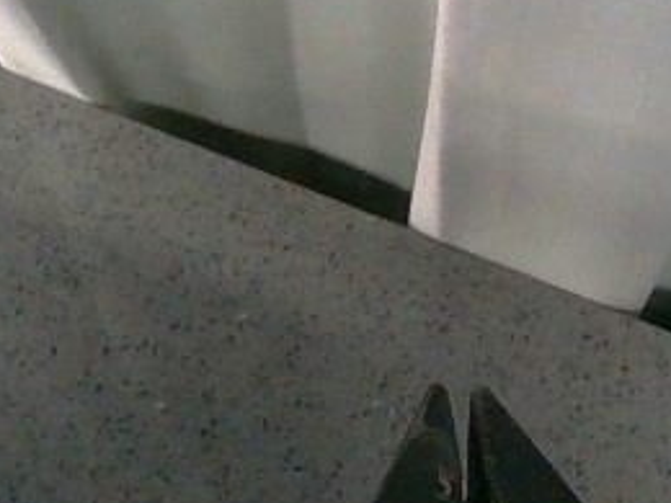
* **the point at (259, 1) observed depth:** 39.0 centimetres.
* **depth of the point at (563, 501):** 8.2 centimetres.
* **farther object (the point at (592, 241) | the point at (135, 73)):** The point at (135, 73).
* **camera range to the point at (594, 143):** 29.1 centimetres.
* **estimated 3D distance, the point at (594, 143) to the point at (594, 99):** 2.1 centimetres.
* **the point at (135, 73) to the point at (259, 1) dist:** 7.7 centimetres.
